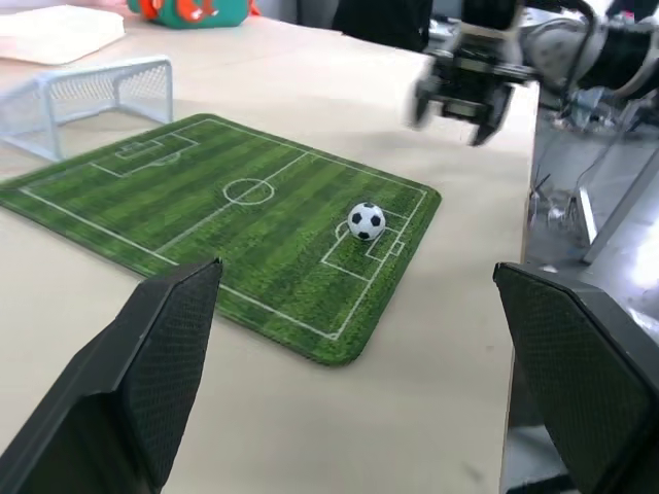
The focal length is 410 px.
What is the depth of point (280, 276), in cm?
21.2
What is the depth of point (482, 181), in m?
0.349
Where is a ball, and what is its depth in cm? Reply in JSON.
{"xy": [367, 221], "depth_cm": 24.2}
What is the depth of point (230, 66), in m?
0.553
